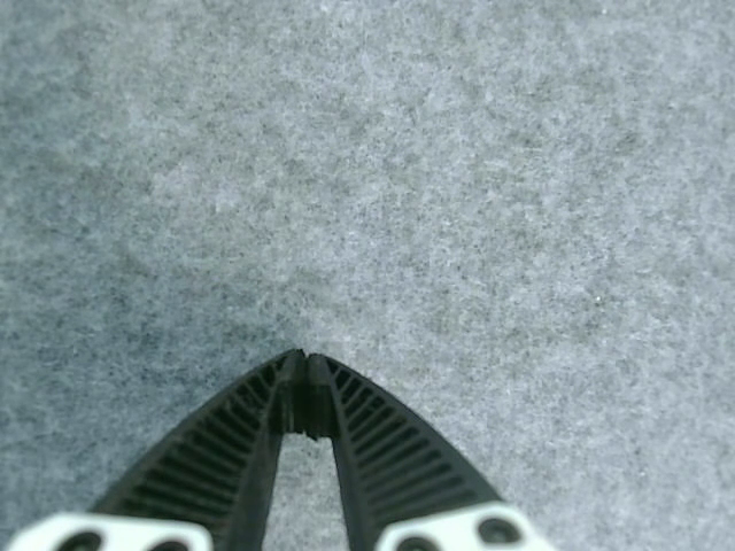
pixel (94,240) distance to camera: 144 millimeters
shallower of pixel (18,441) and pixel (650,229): pixel (18,441)
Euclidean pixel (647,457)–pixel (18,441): 171 millimeters
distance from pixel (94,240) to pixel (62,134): 32 millimeters
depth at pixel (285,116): 153 millimeters
